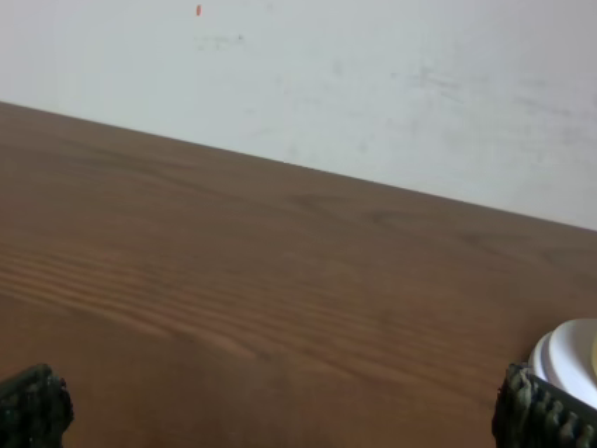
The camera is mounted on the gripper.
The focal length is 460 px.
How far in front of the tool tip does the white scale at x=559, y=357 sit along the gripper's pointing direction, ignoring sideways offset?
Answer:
Approximately 175 mm.
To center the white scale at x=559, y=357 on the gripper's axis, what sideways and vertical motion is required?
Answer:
The gripper should go 189 mm right and 141 mm down.
